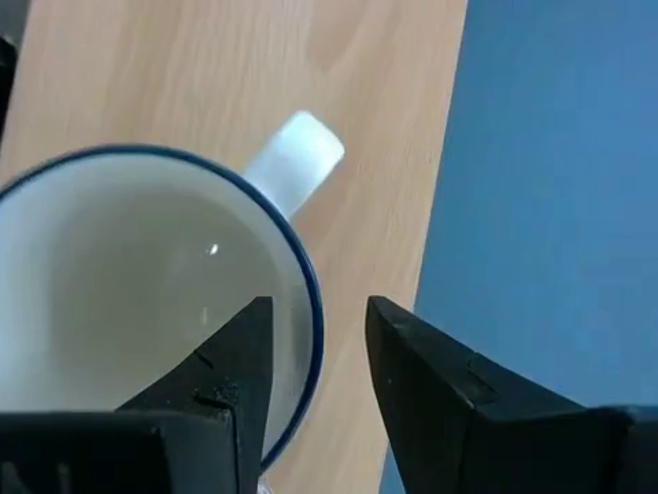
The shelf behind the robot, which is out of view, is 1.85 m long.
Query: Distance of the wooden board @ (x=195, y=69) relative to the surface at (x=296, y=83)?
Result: Just about 1.9 inches.
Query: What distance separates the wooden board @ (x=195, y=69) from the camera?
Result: The depth is 7.9 inches.
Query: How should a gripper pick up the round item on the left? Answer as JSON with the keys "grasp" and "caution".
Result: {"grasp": "close one finger inside and one outside the wall, or hold the handle", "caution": "grip gently and keep it upright"}
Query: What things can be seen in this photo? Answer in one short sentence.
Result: A white mug with a dark blue rim, a light wooden surface, a blue surface and two black gripper fingers are in view.
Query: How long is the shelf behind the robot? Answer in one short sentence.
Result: The shelf behind the robot is 1.85 m long.
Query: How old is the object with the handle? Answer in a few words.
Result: Can't tell from the photo.
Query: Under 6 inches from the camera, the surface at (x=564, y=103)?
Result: No.
